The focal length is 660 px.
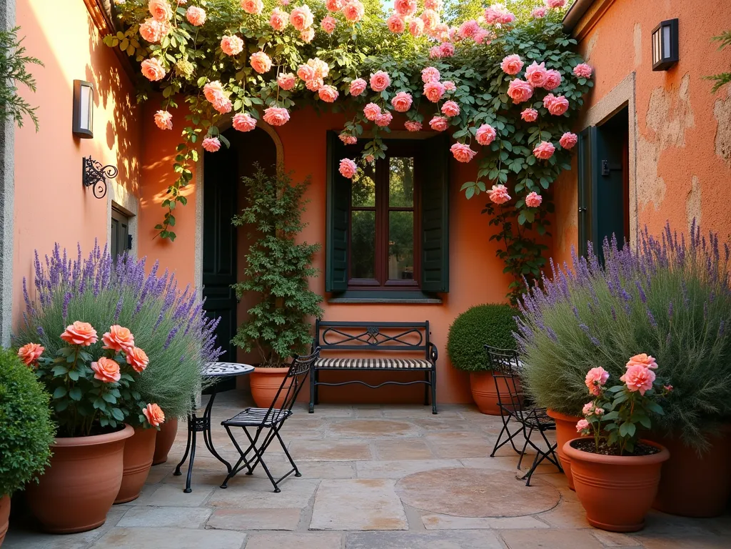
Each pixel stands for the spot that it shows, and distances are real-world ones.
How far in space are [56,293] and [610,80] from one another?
4.46 metres

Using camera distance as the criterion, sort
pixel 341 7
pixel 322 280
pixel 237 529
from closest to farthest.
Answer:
pixel 237 529 < pixel 341 7 < pixel 322 280

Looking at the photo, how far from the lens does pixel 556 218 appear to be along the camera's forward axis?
22.4ft

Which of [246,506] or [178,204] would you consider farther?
[178,204]

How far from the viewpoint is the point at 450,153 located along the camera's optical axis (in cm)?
696

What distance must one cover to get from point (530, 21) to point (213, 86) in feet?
10.2

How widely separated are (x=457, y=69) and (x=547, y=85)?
0.97 m

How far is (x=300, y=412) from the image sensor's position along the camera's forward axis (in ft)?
21.4

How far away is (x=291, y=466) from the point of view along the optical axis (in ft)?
14.3

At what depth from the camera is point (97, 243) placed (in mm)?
4770

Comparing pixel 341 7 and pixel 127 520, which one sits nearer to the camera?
pixel 127 520

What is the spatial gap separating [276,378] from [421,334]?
1628 mm

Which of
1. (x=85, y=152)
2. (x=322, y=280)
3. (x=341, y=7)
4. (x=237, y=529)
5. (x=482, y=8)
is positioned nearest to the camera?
(x=237, y=529)

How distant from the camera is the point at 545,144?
233 inches

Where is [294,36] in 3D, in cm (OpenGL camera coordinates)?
(-66, 221, -611)

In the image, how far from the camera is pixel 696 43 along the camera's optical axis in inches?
157

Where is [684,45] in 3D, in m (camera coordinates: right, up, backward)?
(2.01, 1.44, -4.14)

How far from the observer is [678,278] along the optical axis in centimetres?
348

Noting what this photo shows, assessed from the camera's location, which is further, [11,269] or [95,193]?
[95,193]

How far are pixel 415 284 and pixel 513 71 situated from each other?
2497mm

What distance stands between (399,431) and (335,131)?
3198 mm

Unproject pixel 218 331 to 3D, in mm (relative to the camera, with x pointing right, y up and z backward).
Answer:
(-1709, -658, -7617)

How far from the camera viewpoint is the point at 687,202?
13.6ft
